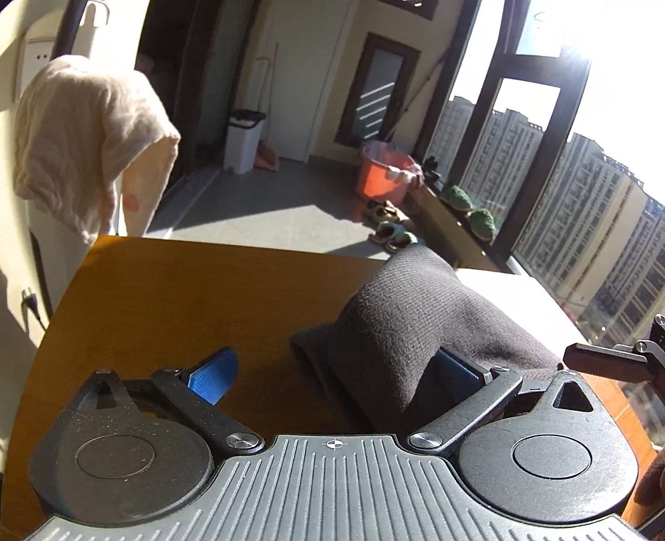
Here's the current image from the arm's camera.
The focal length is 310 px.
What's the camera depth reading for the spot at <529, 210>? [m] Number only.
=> 1.18
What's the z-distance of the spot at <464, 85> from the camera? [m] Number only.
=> 1.92
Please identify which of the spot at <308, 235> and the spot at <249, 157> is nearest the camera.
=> spot at <308, 235>
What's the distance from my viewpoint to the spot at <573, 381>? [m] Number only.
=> 0.08
